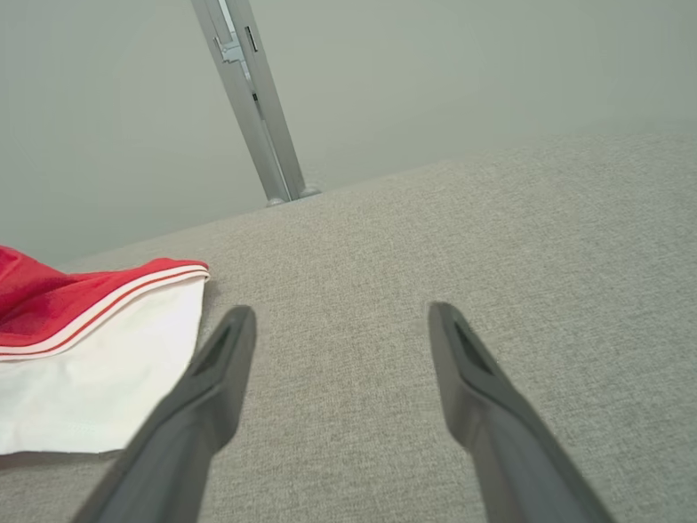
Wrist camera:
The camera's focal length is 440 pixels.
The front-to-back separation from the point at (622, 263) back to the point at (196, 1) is 37 cm.
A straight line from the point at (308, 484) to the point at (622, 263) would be 20 cm long.
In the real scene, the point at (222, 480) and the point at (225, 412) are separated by 13 cm, point to point.
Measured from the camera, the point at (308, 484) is 18 cm away.
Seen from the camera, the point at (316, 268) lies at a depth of 31 cm.
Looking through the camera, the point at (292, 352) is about 24 cm away.
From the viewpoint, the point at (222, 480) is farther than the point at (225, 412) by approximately 10 cm.
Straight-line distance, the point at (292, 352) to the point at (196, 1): 59 cm.
